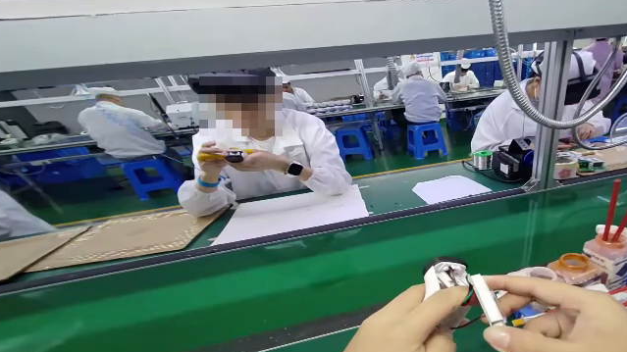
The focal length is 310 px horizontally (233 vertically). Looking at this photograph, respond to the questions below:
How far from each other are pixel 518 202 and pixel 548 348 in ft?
3.10

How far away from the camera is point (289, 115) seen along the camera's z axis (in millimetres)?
1056

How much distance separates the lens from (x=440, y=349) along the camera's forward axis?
0.15 meters

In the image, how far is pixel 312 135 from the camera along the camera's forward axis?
1.03m

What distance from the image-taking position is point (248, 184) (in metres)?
1.15

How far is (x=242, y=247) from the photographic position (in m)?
0.80

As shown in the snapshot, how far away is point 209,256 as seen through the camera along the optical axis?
0.79m

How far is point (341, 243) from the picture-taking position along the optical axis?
2.630 ft

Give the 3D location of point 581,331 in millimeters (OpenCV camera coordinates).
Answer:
(135, 108, 113)

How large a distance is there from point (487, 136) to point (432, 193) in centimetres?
59.1

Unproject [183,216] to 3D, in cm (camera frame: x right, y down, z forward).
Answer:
(-38.2, 17.5, 114.0)

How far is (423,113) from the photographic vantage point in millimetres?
3502

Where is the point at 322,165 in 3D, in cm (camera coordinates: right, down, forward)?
(3.2, -4.1, 100.6)

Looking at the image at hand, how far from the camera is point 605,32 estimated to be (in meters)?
0.49
